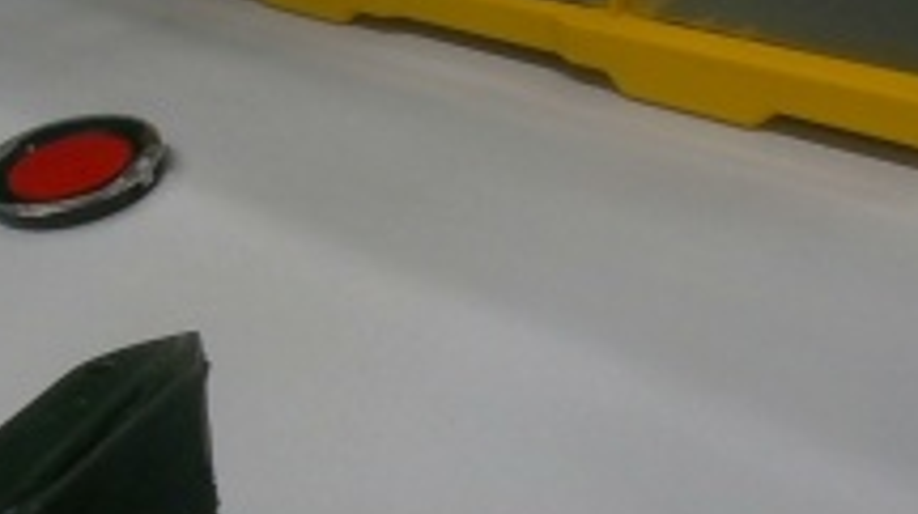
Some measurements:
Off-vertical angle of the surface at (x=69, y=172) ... 88 deg
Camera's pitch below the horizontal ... 36 deg
